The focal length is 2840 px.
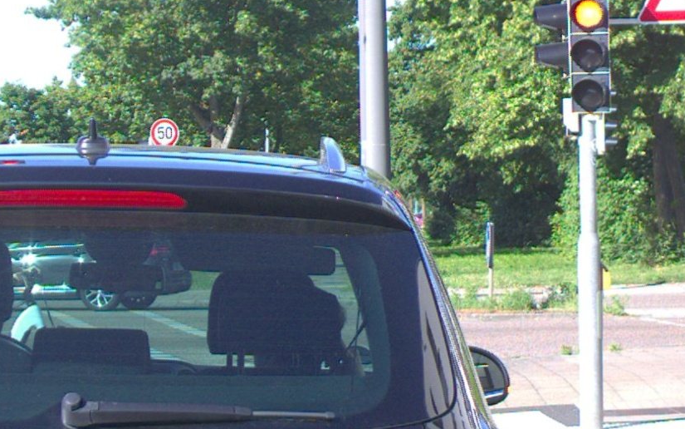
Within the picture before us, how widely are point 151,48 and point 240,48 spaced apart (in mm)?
2582

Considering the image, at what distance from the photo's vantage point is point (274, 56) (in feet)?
222

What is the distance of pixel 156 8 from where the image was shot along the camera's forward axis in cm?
6754

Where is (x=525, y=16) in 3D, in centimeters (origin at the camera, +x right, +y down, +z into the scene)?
(332, -358, 5200)

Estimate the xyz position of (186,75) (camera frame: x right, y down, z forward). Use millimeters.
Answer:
(-3774, -3343, 68888)

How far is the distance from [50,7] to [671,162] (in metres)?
17.9

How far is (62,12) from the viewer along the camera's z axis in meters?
69.8

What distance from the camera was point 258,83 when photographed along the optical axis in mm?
67626

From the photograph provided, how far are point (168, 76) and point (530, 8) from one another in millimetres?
21867

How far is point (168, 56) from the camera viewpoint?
68.2 metres

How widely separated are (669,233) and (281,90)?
50.7 feet

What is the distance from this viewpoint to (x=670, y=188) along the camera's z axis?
59140 millimetres

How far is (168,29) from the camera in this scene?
66963mm

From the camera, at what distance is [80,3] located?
7005 centimetres

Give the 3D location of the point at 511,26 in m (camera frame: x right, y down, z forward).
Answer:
(3.00, -3.32, 50.71)

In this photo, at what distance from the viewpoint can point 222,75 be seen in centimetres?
6857
